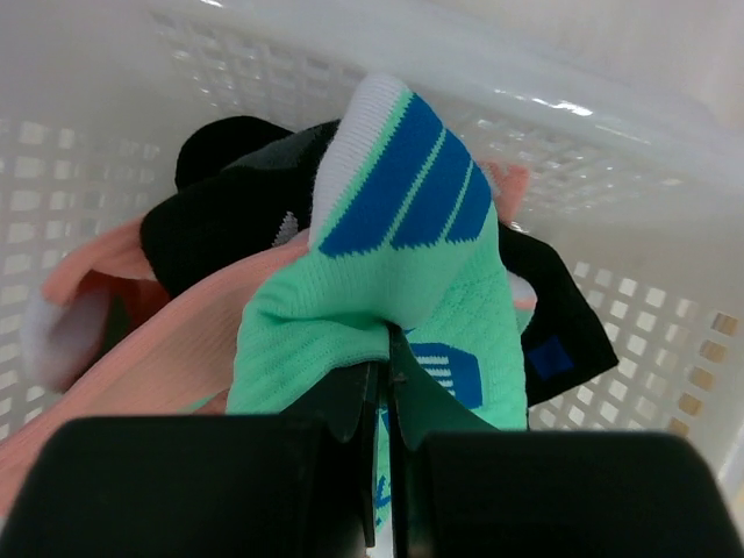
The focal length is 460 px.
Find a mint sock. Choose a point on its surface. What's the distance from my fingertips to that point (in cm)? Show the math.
Where the fingertips would meet: pixel (380, 338), depth: about 14.9 cm
Mint sock: pixel (403, 255), depth: about 11.8 cm
Forward = object depth - fingertip depth = 11.8 - 14.9 = -3.1 cm
Right of the fingertips: about 0.6 cm
Down from the fingertips: about -2.5 cm
Distance = sqrt(forward^2 + right^2 + down^2) = sqrt((-3.1)^2 + 0.6^2 + (-2.5)^2) = 4.0 cm
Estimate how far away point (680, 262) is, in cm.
16.7
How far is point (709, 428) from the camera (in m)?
0.154
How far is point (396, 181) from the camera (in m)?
0.113
